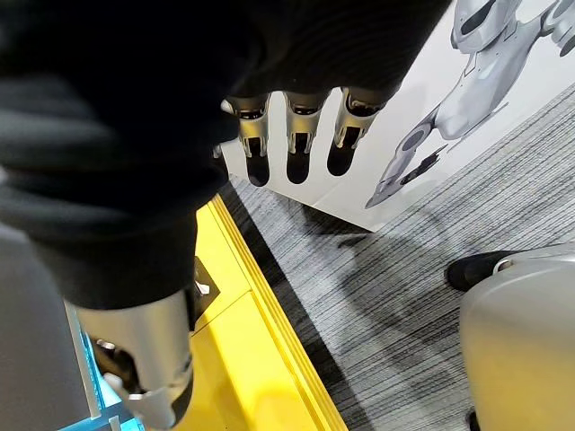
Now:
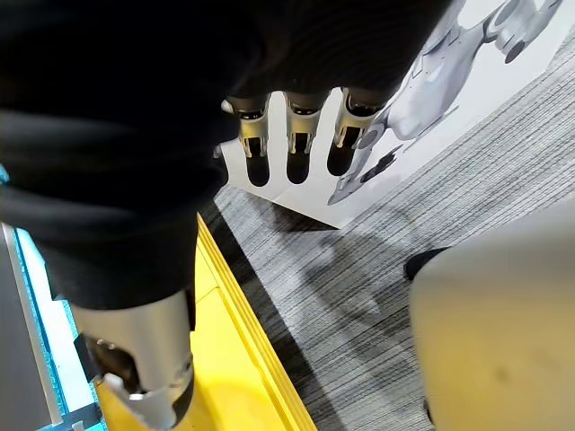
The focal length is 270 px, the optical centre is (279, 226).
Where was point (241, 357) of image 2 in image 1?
[275, 361]
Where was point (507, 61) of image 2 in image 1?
[561, 54]
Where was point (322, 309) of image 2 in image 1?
[356, 314]
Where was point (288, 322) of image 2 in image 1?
[319, 327]
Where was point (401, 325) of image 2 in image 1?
[441, 334]
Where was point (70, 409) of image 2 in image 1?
[106, 405]
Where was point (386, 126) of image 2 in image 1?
[433, 126]
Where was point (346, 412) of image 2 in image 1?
[381, 422]
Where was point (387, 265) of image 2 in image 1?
[426, 270]
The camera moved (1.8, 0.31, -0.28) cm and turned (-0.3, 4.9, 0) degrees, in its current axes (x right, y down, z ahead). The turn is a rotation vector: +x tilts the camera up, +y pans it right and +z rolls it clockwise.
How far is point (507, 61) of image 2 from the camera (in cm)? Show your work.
Same point in image 1: (561, 54)
Lens distortion: too large to triangulate
Depth by eye ~ 33.1 cm
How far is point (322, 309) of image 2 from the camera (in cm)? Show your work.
Same point in image 1: (356, 314)
Lens distortion: small
Without the rotation = (356, 314) rotated by (0.3, -4.9, 0) degrees = (331, 311)
Parallax in x = 331 - 322 = 9 px, too small to triangulate
Depth by eye ~ 60.2 cm
